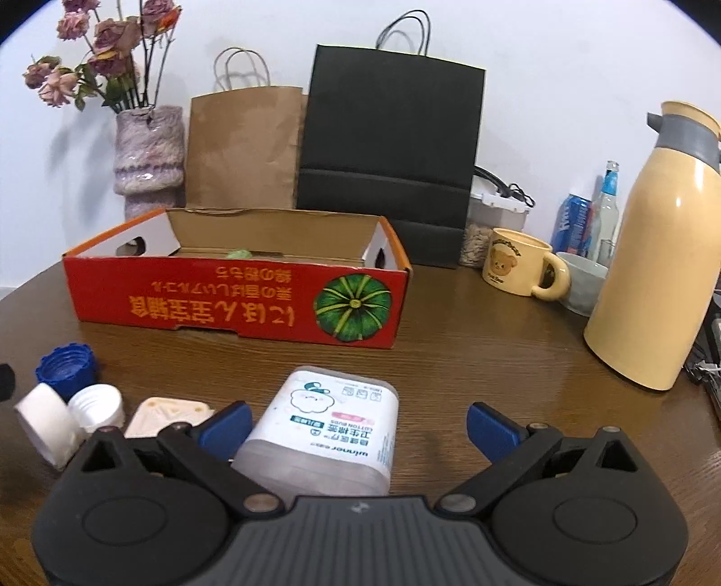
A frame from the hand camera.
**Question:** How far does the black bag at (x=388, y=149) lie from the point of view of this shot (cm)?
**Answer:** The depth is 42.7 cm.

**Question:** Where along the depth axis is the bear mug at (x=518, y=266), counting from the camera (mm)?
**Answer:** Depth: 425 mm.

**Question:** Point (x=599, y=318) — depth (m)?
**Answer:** Around 0.310 m.

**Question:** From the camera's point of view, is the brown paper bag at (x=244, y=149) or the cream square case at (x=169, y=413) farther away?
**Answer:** The brown paper bag is deeper.

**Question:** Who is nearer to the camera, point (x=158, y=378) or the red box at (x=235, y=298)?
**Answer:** Point (x=158, y=378), it seems.

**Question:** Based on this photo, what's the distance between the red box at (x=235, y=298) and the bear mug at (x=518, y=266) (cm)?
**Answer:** Somewhere around 36.8 cm.

